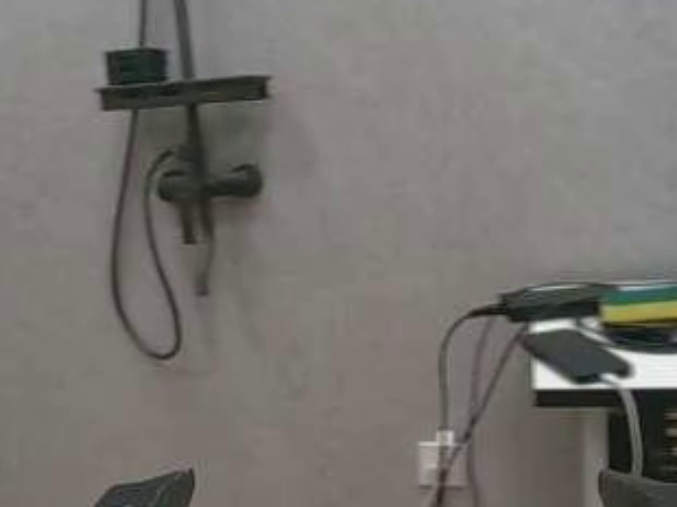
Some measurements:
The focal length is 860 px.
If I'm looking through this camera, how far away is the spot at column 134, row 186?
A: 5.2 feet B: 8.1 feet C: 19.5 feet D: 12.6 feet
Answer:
A
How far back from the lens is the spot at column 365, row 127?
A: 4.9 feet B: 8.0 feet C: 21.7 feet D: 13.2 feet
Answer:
A
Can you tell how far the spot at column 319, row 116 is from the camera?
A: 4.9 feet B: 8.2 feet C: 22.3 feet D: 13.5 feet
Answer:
A
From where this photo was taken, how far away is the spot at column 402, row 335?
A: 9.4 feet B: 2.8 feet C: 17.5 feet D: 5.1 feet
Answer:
D
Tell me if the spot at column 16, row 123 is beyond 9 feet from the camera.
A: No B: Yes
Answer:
A
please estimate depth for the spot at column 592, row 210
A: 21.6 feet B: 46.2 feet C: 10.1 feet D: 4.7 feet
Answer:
D
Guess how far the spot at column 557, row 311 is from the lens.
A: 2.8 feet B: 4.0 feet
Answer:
B
